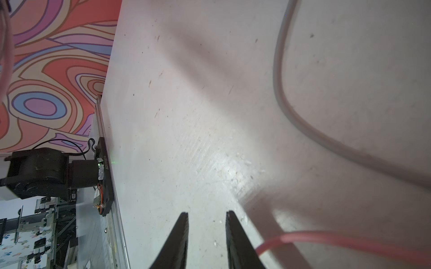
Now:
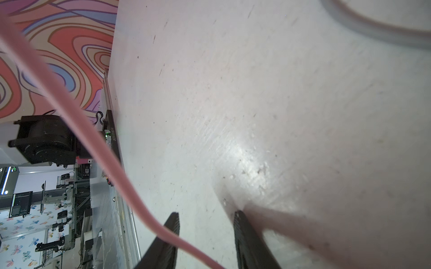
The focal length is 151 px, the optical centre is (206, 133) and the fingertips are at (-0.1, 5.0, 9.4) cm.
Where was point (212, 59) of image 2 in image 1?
[202, 117]
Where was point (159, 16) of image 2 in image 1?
[154, 65]
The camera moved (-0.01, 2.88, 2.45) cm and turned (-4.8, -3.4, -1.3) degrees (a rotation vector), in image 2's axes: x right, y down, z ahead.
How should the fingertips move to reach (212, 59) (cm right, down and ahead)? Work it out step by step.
Same point in image 1: (202, 117)
Lens distortion: small
Without the rotation = (202, 117) rotated by (4.8, 3.4, 1.3) degrees = (211, 104)
Shift in y = 104 − 59 = 45 px
Pixels from centre = 104 − 133 = -29 px
Depth = (focal length × move down − pixels from centre × move ahead) / shift = (151 × 2.88 − (-29) × 2.45) / 45 = (434.88 − (-71.05)) / 45 = 505.93 / 45 = 11.2 cm
Right of the camera ≈ 0.4 cm
Down from the camera ≈ -5.2 cm
Offset = (right, down, depth) − fingertips = (0.4, -5.2, 11.2) − (-0.1, 5.0, 9.4) = (0.5, -10.2, 1.8) cm
Would closing now pinch that exact spot? no
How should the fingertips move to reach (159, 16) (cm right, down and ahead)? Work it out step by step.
Same point in image 1: (154, 65)
Lens distortion: small
Without the rotation = (154, 65) rotated by (4.8, 3.4, 1.3) degrees = (164, 49)
Shift in y = 49 − 16 = 33 px
Pixels from centre = 49 − 133 = -84 px
Depth = (focal length × move down − pixels from centre × move ahead) / shift = (151 × 2.88 − (-84) × 2.45) / 33 = (434.88 − (-205.8)) / 33 = 640.68 / 33 = 19.4 cm
Right of the camera ≈ -6.1 cm
Down from the camera ≈ -14.1 cm
Offset = (right, down, depth) − fingertips = (-6.1, -14.1, 19.4) − (-0.1, 5.0, 9.4) = (-6.0, -19.1, 10.0) cm
Would closing now pinch that exact spot? no
